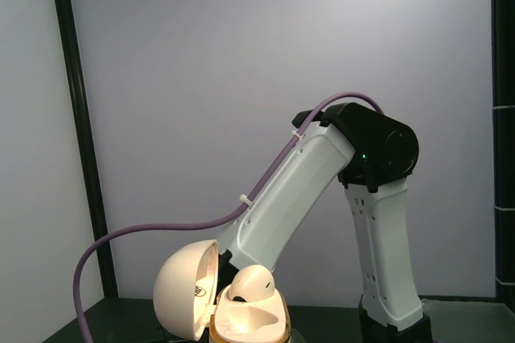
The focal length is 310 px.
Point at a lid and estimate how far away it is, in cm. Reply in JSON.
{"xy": [187, 277], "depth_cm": 27.3}
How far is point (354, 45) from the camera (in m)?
0.693
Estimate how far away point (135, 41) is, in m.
0.833
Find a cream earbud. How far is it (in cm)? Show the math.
Position in the image: (253, 286)
Endpoints: (229, 288), (273, 279)
Size in the image = √((273 - 229)² + (288 - 279)²) = 45 px
Actual size ≈ 4.1 cm
Distance from the camera = focal length × actual size / size in the image = 310 × 4.1 / 45 = 28.2 cm
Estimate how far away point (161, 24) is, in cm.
80.7
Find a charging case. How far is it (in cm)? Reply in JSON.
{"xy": [244, 323], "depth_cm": 26.2}
